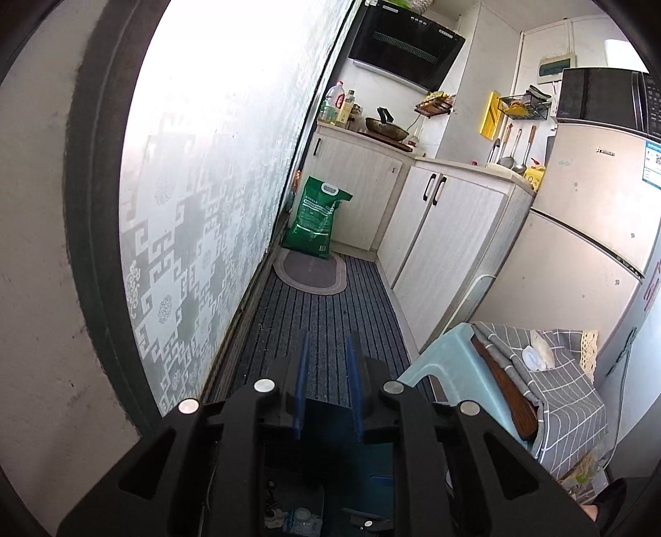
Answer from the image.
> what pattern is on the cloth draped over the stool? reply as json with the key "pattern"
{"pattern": "grid of thin white lines"}
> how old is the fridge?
i can't tell how old the fridge is from a photo.
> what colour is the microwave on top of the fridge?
the microwave is black.
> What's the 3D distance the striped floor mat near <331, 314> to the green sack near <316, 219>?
That's roughly 22.8 inches.
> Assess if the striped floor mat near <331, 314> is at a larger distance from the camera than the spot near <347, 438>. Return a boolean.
True
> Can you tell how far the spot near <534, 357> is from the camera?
About 10.3 inches.
